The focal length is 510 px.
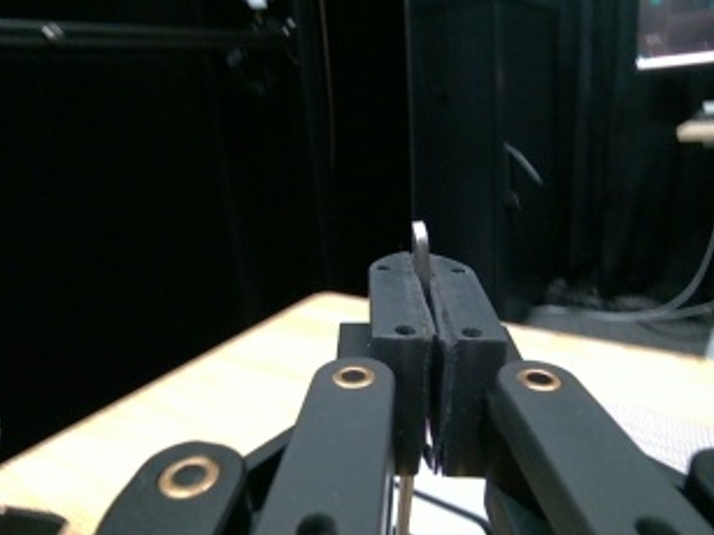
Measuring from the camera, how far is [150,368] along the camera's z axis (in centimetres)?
124.7

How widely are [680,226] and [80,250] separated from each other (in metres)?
1.849

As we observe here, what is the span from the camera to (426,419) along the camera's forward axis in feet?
0.271

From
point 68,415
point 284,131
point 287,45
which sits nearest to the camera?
point 68,415

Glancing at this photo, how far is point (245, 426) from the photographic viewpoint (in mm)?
444

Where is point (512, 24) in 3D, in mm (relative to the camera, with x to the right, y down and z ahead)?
(458, -714, 1454)

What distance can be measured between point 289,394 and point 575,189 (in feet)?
5.865

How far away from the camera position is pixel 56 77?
3.315ft

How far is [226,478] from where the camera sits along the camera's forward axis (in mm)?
55

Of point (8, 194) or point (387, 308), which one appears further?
point (8, 194)

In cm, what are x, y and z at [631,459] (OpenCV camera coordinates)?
(3.0, 2.1, 5.5)

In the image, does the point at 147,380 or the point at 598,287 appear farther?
the point at 598,287

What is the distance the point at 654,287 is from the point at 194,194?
1.651 m

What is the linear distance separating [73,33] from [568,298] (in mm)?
1848

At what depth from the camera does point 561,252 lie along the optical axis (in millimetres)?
2055

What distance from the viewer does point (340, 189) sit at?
1.588m

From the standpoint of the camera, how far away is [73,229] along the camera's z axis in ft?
3.515
